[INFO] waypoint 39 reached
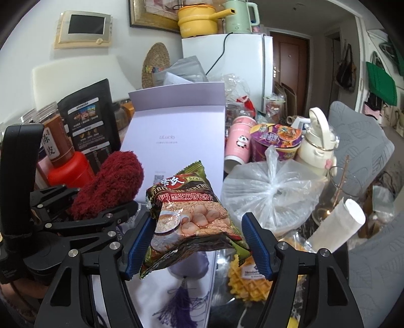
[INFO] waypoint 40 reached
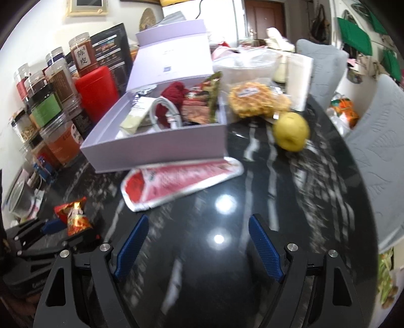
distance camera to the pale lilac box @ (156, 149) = 19.4 centimetres
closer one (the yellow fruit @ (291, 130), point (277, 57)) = The yellow fruit @ (291, 130)
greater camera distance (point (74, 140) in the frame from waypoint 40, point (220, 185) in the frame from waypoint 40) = Point (74, 140) in the frame from waypoint 40
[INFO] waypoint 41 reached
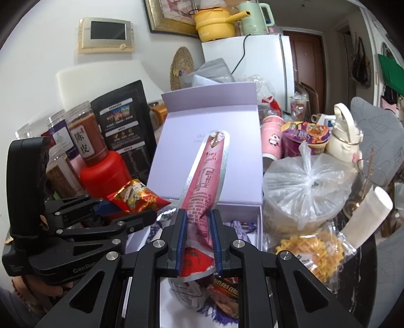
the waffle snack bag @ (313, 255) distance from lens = 14.4 centimetres
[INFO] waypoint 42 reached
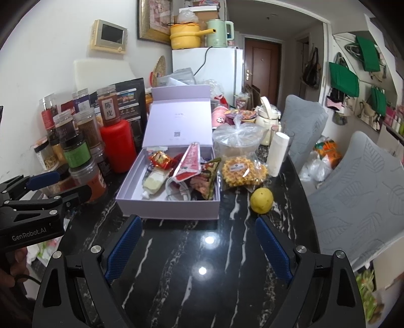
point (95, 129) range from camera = 33.3 centimetres
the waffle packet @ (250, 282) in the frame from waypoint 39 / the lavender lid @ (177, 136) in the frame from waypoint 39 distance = 27.9 centimetres
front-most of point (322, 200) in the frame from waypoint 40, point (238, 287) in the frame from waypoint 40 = Point (238, 287) in the frame from waypoint 40
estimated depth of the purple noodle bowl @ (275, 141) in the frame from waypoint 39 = 30.9 centimetres
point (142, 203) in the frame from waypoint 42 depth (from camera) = 29.8 centimetres
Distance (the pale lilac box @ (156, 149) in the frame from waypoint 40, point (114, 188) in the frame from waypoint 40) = 8.7 centimetres
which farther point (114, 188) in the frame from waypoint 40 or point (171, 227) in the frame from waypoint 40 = Point (114, 188) in the frame from waypoint 40
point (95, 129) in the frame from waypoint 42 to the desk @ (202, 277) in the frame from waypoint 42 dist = 41.9 centimetres
